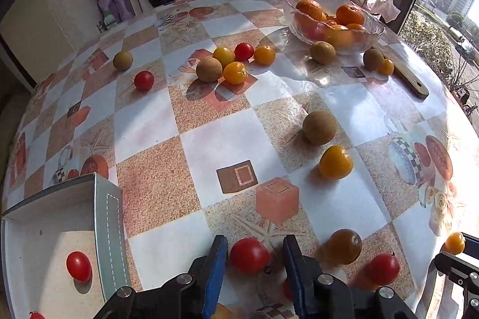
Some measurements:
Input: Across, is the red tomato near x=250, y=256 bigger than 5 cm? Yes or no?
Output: No
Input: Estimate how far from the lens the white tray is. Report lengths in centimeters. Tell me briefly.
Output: Estimated at 11.4 cm.
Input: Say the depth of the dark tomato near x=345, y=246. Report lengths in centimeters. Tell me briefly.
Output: Roughly 11.0 cm from the viewpoint.
